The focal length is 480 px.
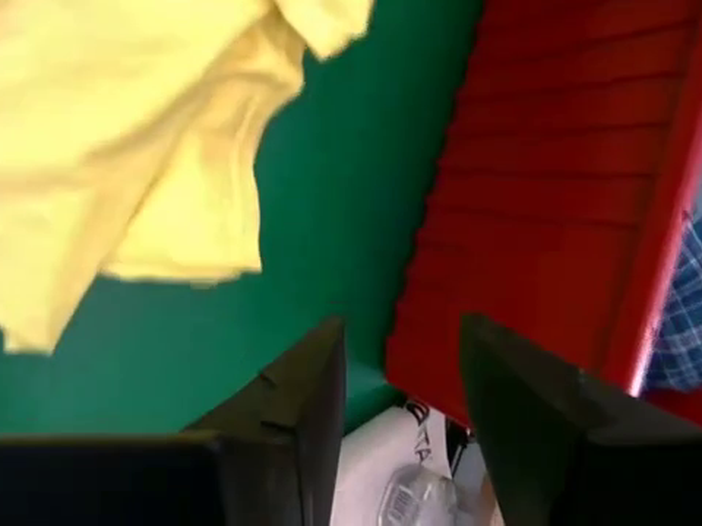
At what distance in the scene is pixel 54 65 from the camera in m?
0.207

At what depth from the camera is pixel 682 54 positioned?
0.267 meters

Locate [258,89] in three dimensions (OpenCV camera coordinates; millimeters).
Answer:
(-54, -100, 277)

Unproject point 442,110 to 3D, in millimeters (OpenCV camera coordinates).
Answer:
(80, -134, 417)

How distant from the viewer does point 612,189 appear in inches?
11.17

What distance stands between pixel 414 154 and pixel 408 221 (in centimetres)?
5.7

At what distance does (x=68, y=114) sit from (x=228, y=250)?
103 millimetres

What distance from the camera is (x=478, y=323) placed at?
9.8 centimetres

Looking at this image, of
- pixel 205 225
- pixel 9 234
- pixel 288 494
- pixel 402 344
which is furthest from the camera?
pixel 402 344

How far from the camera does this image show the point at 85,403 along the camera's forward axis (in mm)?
275

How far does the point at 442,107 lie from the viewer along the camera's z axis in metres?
0.417

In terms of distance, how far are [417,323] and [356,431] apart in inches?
4.38

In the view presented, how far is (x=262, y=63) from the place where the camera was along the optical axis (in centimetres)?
26.5

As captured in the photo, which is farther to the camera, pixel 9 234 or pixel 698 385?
pixel 698 385

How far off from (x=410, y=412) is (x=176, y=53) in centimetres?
34.4

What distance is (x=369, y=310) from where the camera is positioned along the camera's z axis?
40.7 cm

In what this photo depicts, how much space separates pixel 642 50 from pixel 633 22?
25mm

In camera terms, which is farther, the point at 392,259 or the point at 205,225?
the point at 392,259

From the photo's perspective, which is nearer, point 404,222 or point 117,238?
point 117,238

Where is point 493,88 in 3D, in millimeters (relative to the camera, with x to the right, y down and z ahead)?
(115, -141, 383)

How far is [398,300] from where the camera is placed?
0.423m

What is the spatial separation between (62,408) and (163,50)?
0.662ft

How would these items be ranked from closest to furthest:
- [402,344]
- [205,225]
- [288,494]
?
[288,494]
[205,225]
[402,344]
